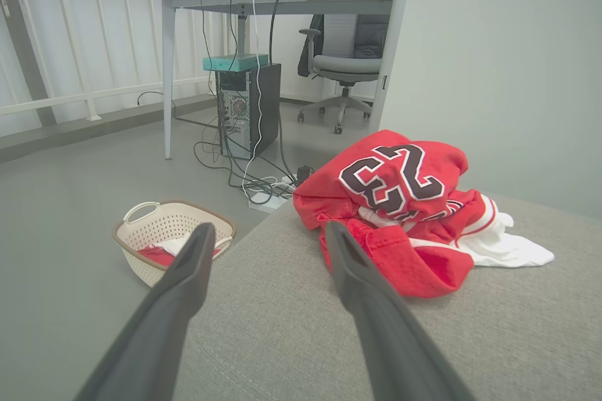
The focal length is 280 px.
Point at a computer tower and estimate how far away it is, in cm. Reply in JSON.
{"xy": [238, 95], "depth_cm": 130.8}
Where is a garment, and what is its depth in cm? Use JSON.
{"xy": [426, 226], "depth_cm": 26.9}
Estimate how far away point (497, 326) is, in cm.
22.9
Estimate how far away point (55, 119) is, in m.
1.72
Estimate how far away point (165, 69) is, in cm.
125.7
